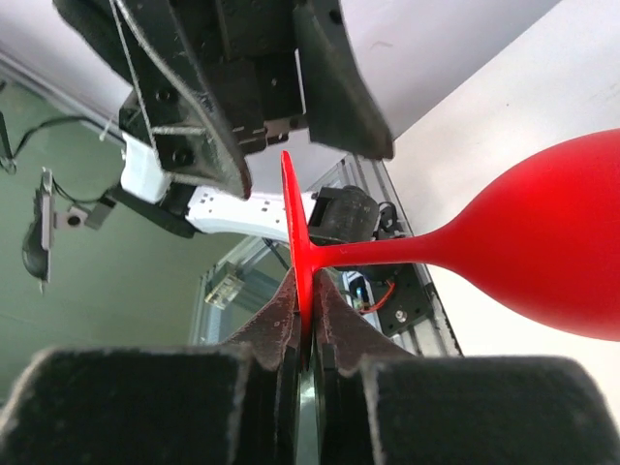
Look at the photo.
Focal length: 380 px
point <513, 105> distance to camera	51 centimetres
point <513, 105> to point <511, 85> dist	4 centimetres
distance between point <484, 308> and point <39, 130>	75 centimetres
